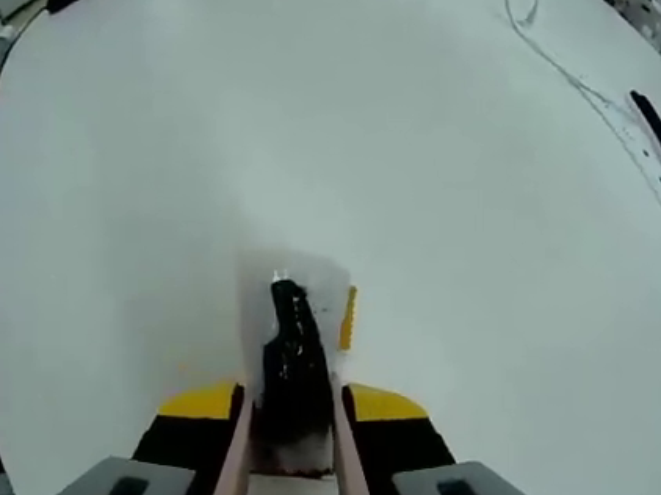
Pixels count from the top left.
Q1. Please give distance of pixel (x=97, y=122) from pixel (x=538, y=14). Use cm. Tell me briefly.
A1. Close to 51.0 cm.

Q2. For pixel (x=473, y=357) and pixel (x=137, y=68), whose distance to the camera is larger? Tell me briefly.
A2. Pixel (x=137, y=68), by depth.

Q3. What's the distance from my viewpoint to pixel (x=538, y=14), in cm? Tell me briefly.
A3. Somewhere near 29.0 cm.

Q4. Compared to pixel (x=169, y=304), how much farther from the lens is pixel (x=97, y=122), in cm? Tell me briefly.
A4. Close to 4.0 cm.

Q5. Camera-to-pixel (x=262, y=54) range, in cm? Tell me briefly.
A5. About 21.6 cm from the camera.

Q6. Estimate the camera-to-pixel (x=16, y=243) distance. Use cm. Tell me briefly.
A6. 15.3 cm from the camera.

